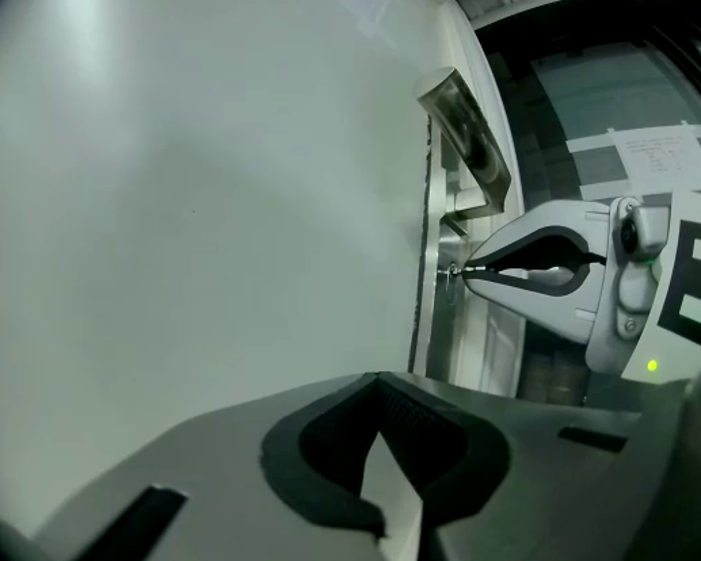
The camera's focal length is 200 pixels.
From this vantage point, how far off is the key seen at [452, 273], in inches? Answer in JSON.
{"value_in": 6.6}
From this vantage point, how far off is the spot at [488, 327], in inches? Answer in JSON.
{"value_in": 7.3}
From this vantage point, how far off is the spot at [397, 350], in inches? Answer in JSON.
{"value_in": 5.6}
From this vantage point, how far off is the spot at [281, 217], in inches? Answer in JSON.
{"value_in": 3.7}
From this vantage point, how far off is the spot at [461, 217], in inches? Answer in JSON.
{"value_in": 6.6}
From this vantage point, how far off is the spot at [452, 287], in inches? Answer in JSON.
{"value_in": 6.6}
